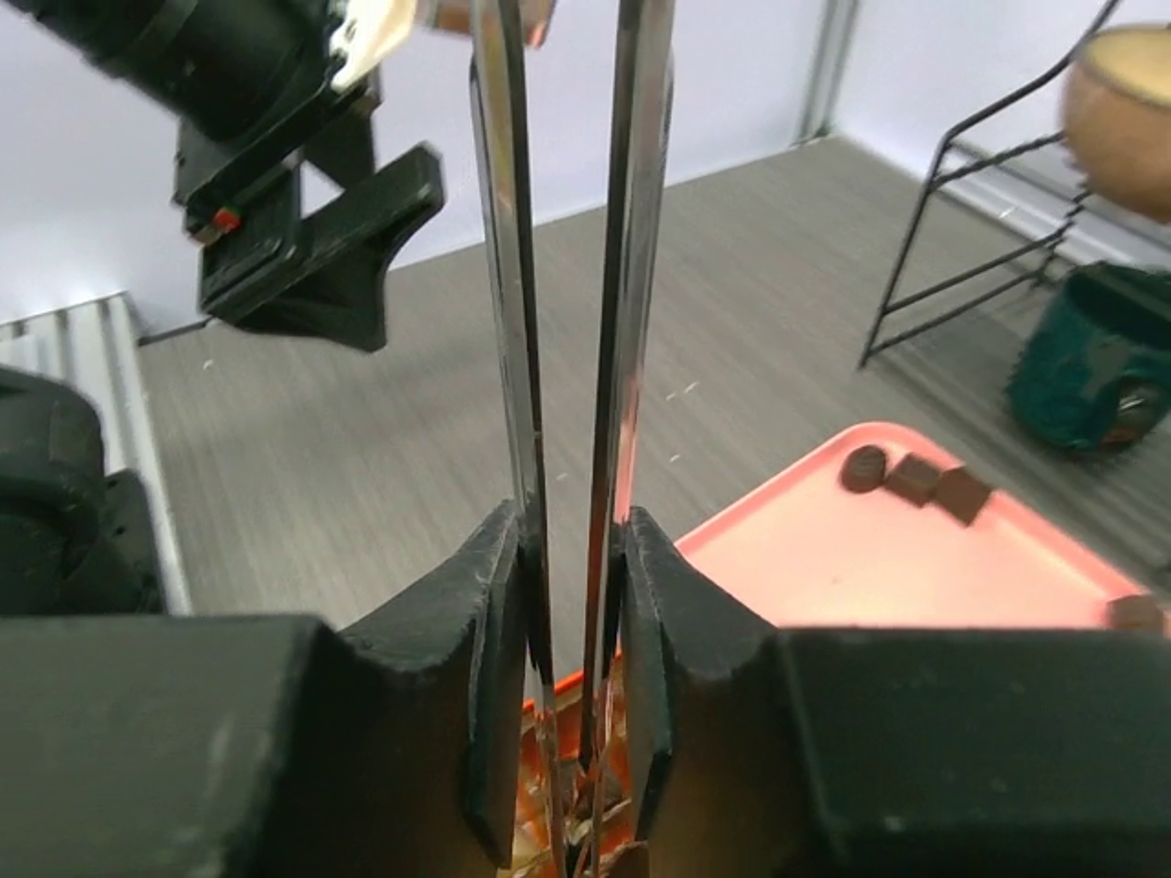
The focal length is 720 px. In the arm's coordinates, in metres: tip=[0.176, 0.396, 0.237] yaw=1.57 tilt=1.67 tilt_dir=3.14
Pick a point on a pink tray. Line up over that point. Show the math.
Pink tray: at (811, 553)
Where the gripper would land: (588, 847)
Gap right in the image ~ 0.124 m
Gap up in the image ~ 0.147 m
Image right, in the arm's axes = (cos(yaw), sin(yaw)) = (cos(1.57), sin(1.57)) = (0.001, 1.000)
Image up, in the arm's axes = (-sin(yaw), cos(yaw)) = (-1.000, 0.001)
Move = gap right * image right + gap up * image up = 0.124 * (0.001, 1.000) + 0.147 * (-1.000, 0.001) = (-0.147, 0.124) m
New position = tip + move = (0.176, 0.396) + (-0.147, 0.124) = (0.029, 0.520) m
Length of the move = sqrt((-0.147)**2 + 0.124**2) = 0.192 m
Lined up before moving (within 0.02 m)? 0.192 >= 0.02, so no
